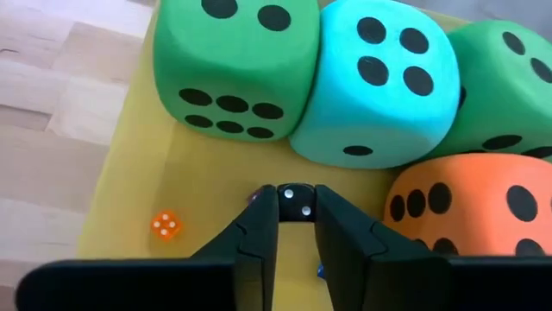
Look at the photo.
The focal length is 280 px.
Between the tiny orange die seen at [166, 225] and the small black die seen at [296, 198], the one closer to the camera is the small black die.
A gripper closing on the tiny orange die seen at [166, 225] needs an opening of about 1.6 cm.
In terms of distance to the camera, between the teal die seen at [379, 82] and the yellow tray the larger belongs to the yellow tray.
